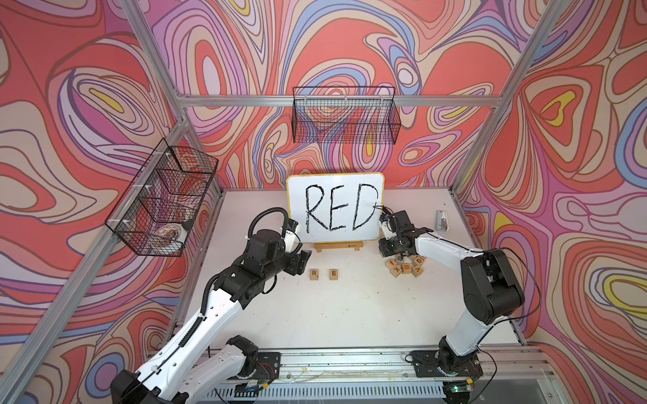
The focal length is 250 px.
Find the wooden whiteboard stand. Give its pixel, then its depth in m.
(318, 246), 0.967 m
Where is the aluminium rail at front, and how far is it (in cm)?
(496, 365), 66.7 cm
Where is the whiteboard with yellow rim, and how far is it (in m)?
(326, 207), 0.914 m
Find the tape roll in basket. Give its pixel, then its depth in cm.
(176, 231), 72.9 cm
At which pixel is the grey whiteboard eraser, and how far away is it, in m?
(442, 217), 1.086 m
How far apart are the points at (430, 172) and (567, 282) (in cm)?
67.3
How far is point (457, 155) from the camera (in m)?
1.127
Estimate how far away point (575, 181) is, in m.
0.655
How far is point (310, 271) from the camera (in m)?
0.918
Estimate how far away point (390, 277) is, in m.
0.935
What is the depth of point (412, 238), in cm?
68.5
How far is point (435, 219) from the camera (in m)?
1.094
